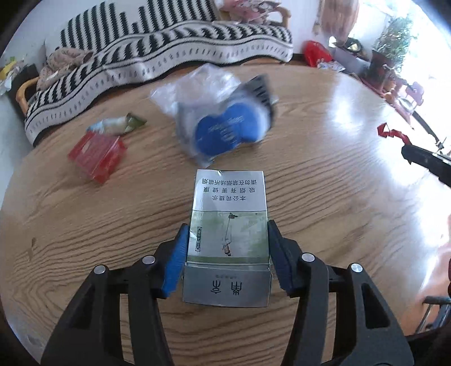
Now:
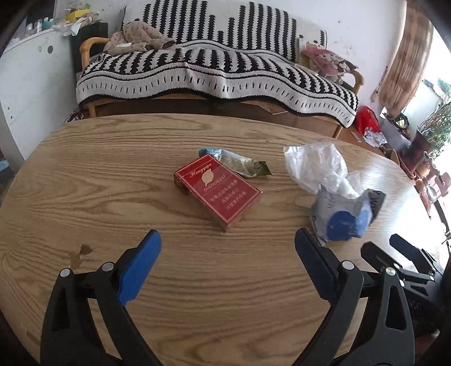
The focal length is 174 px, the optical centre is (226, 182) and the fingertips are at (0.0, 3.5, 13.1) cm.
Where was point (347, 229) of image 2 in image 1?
[219, 135]
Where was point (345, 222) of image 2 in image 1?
[211, 128]
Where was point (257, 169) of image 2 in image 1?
[128, 122]
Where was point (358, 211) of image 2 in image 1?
[225, 108]
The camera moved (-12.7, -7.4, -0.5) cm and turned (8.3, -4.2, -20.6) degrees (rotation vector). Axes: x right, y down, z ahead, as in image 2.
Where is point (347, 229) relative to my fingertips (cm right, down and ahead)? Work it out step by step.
In image 1: (219, 135)
Lens distortion: too large to triangulate
Depth by eye ≈ 16.3 cm
Right of the camera ≈ 14.4 cm
Down from the camera ≈ 5.6 cm
Offset = (right, down, depth) − fingertips = (14.4, 5.6, 16.3) − (0.0, 3.5, 13.1) = (14.4, 2.1, 3.2) cm
Between the fingers? no
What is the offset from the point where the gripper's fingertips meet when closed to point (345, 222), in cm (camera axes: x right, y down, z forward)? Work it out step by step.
In image 1: (211, 128)
Lens distortion: too large to triangulate
Depth by eye ≈ 16.5 cm
Right of the camera ≈ 14.0 cm
Down from the camera ≈ 4.7 cm
Offset = (right, down, depth) − fingertips = (14.0, 4.7, 16.5) − (0.0, 3.5, 13.1) = (14.0, 1.2, 3.4) cm
Between the fingers? no
